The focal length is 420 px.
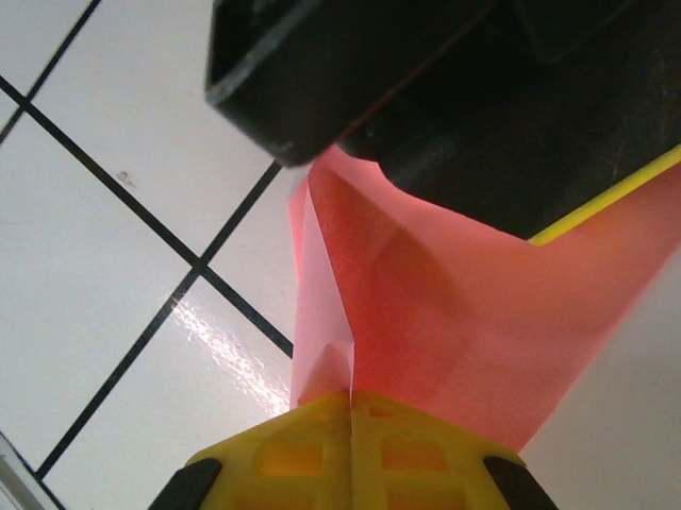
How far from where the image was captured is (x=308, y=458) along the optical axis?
2.78 inches

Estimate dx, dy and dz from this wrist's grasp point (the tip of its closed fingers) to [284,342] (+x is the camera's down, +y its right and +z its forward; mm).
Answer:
(-8, -20, 42)

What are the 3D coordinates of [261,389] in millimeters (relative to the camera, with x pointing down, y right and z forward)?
(42, -26, 136)

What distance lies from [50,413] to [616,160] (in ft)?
0.62

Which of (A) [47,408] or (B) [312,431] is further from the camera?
(A) [47,408]

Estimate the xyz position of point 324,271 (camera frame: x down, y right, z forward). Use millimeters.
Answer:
(4, -5, 133)

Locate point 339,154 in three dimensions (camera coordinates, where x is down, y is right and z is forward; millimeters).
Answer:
(-33, 0, 133)

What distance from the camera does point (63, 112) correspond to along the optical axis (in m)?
0.16

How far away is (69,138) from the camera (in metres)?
0.16

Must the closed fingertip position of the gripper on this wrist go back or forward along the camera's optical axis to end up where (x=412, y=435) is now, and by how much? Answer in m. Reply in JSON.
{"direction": "back", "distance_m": 0.023}

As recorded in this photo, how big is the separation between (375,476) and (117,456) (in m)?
0.13

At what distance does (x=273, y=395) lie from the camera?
13.5 cm

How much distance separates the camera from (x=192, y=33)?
0.15 meters

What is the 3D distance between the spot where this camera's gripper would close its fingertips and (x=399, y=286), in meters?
0.05

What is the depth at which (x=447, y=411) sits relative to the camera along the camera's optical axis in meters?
0.12

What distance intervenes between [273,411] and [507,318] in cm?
7.8

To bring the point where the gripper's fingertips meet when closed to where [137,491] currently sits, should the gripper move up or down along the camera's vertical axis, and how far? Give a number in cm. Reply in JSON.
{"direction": "down", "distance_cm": 4.5}

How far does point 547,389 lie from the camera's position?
0.12 meters

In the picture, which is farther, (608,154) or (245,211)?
(245,211)

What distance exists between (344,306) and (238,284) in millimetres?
36

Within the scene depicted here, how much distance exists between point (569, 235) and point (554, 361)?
3.6 cm

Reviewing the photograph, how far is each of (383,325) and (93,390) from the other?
0.11m

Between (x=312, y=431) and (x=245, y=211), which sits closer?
(x=312, y=431)

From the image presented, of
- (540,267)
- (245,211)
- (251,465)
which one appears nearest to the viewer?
(251,465)

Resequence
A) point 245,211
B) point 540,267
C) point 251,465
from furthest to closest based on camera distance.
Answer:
point 245,211, point 540,267, point 251,465

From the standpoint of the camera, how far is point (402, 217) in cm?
12.9

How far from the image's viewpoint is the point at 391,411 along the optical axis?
0.08 meters
